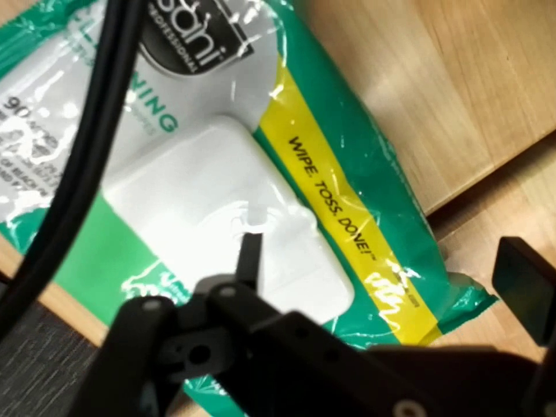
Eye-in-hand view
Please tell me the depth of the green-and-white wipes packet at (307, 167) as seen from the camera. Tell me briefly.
Approximately 0.164 m.
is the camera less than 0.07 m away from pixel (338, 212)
no
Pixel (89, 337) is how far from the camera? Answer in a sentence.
It's about 0.240 m away.
